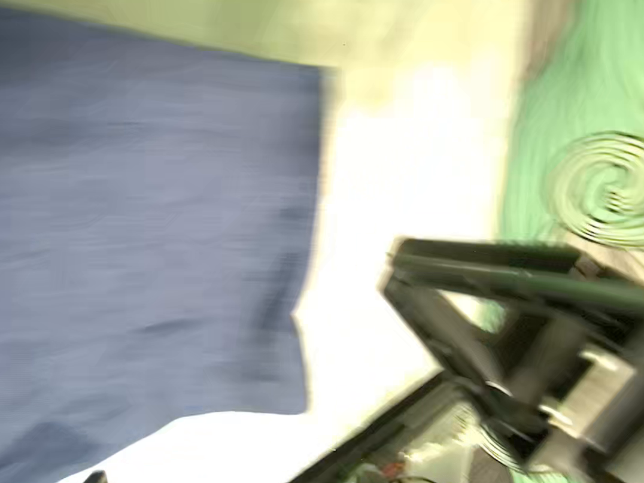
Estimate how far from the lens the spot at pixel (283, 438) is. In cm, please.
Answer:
35.3 centimeters
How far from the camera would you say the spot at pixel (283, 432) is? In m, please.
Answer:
0.351 meters
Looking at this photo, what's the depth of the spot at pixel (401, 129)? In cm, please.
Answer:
36.7 centimeters
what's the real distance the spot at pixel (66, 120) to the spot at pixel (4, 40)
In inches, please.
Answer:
1.5 inches
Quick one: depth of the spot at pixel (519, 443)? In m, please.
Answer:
0.166 meters
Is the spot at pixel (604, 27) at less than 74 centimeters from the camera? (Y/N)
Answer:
Y
